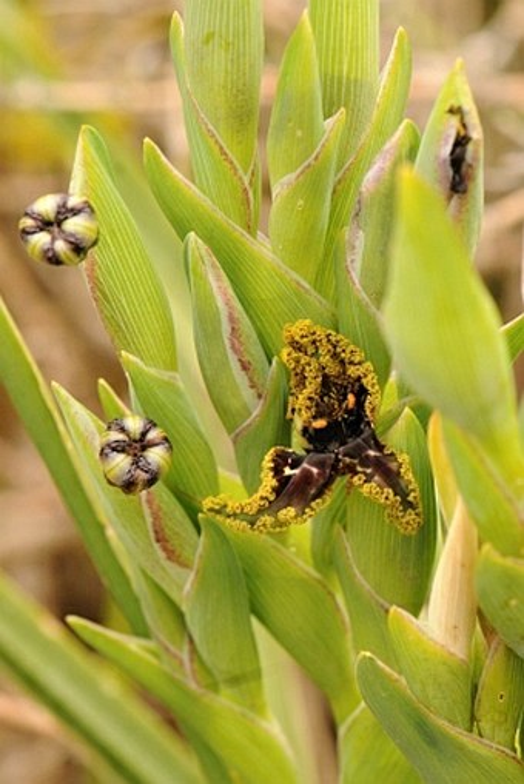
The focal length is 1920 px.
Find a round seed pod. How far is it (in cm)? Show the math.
Position in the image: (59, 228)
Edge pixels: (20, 234), (97, 224)
Size in pixels = √((97 - 20)² + (234 - 224)²) = 78 px
Actual size ≈ 1.2 cm
Distance from the camera = focal length · actual size / size in pixels = 1920 · 1.2 / 78 = 29.5 cm
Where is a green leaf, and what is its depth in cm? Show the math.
Position in the image: (370, 145)
Edge pixels: (318, 287), (407, 40)
Size in pixels = √((407 - 318)² + (287 - 40)²) = 263 px
Actual size ≈ 4.1 cm
Distance from the camera = focal length · actual size / size in pixels = 1920 · 4.1 / 263 = 29.9 cm
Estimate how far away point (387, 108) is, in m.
0.298
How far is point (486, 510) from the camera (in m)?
0.254
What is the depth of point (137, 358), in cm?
31.0
